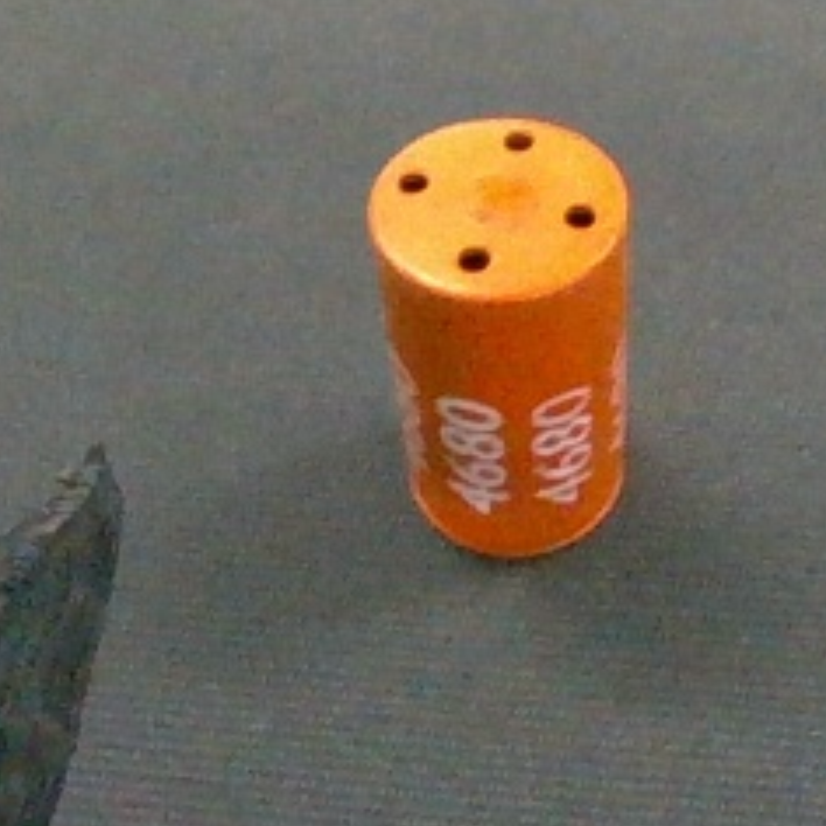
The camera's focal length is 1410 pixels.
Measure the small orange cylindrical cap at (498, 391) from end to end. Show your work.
Physical size: about 8.6 cm
Edge pixels: (498, 120), (498, 554)
Apparent size = 554 - 120 = 434 px
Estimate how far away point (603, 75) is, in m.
0.396
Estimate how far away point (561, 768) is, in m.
0.249
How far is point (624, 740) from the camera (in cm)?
25.3
